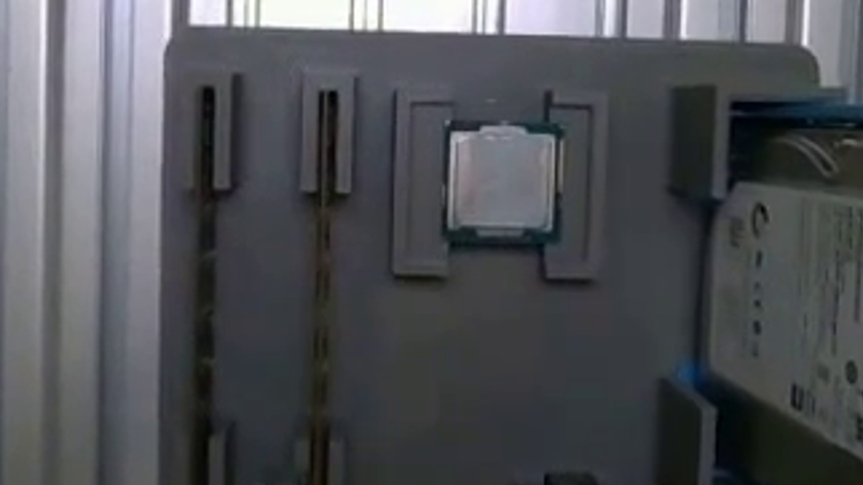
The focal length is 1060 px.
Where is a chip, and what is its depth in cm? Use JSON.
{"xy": [499, 180], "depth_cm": 32.1}
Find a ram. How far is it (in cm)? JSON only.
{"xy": [322, 301], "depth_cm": 33.1}
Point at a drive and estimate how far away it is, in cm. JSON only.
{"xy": [848, 322], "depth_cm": 24.3}
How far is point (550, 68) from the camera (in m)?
0.330
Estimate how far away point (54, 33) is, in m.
0.336
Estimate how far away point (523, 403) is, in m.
0.336
